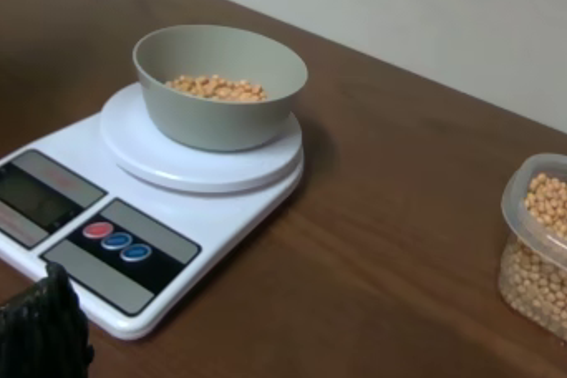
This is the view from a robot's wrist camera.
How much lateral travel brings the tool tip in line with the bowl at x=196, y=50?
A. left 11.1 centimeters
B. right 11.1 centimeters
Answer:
A.
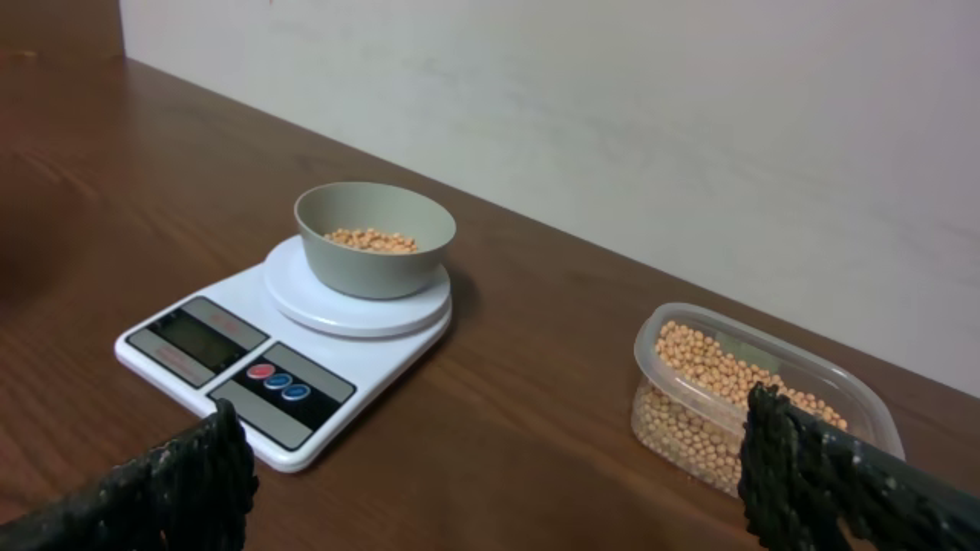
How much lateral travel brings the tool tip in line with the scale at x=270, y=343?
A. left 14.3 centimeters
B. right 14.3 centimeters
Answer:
A.
